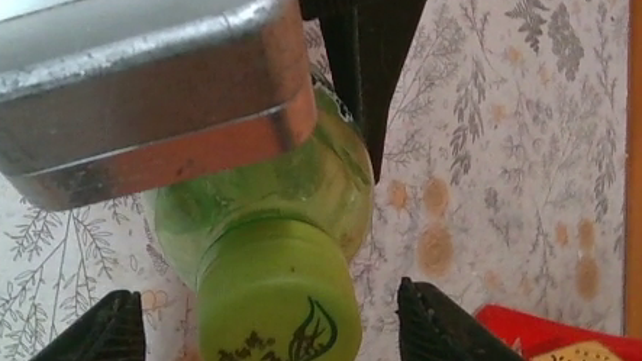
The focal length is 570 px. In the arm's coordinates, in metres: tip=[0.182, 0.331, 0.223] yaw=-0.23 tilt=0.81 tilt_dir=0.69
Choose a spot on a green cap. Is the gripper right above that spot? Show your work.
Green cap: pixel (276, 328)
Going straight down, the gripper lands at: (260, 308)
Error right in the picture ≈ 0.004 m
Error up in the picture ≈ -0.004 m
Picture right, in the arm's axes = (cos(yaw), sin(yaw)) = (cos(-0.23), sin(-0.23)) = (0.974, -0.228)
Picture up, in the arm's axes = (-sin(yaw), cos(yaw)) = (0.228, 0.974)
Move = error right · picture right + error up · picture up = 0.004 · (0.974, -0.228) + (-0.004) · (0.228, 0.974) = (0.003, -0.005) m
New position = tip + move = (0.182, 0.331) + (0.003, -0.005) = (0.185, 0.326) m
Distance to move = √(0.003² + (-0.005)²) = 0.006 m
Lined up (within 0.02 m)? 0.006 < 0.02, so yes
